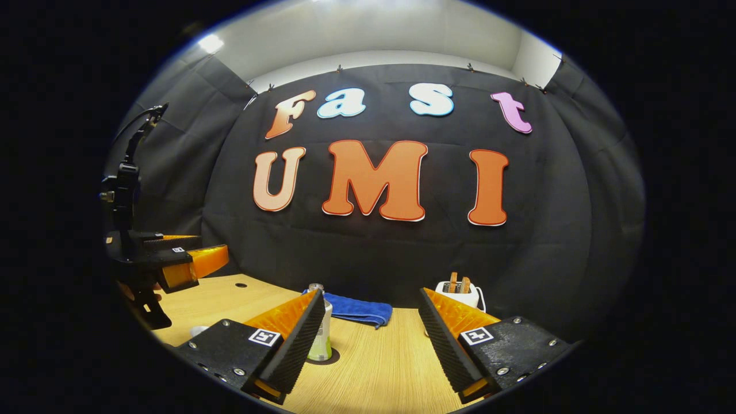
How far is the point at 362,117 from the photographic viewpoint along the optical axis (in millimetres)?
629

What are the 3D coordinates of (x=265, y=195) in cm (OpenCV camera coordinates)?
(-42.0, -7.7, 65.4)

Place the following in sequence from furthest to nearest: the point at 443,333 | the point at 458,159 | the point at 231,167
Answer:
1. the point at 231,167
2. the point at 458,159
3. the point at 443,333

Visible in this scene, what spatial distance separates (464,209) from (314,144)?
1.927 ft

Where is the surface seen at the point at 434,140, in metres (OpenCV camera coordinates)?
(0.220, -0.278, 0.555)

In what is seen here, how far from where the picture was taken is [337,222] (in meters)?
0.58

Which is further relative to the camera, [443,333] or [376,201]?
[376,201]

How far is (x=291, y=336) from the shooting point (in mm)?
69

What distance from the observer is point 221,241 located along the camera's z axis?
0.65 meters

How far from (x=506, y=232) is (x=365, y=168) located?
524 mm

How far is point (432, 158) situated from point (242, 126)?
40.27 inches

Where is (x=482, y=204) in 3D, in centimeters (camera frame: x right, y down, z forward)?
(35.1, -2.5, 49.8)

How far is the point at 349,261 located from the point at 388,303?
213 mm

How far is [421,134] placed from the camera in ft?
1.86

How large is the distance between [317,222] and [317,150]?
30.3cm

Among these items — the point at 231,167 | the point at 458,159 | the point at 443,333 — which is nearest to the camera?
the point at 443,333

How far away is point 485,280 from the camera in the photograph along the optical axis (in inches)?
18.88

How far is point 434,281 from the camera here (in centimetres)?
51.9

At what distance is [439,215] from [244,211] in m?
0.77

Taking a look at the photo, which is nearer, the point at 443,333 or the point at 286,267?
the point at 443,333

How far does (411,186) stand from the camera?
1.777 feet

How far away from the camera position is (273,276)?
623mm

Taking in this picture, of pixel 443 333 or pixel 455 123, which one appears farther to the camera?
pixel 455 123
